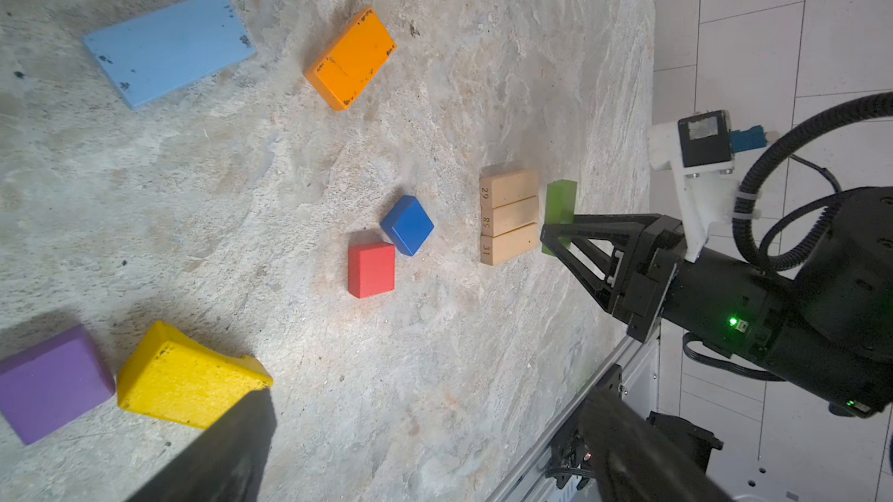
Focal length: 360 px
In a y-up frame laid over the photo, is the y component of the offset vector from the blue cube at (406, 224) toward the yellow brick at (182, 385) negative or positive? negative
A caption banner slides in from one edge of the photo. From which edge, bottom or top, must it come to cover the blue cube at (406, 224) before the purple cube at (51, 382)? top
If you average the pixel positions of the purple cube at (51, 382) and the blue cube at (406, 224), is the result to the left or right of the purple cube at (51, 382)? right
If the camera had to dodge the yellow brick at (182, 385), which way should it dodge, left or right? right
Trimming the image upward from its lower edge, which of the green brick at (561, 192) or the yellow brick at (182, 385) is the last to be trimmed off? the green brick
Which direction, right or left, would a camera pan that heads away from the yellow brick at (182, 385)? right
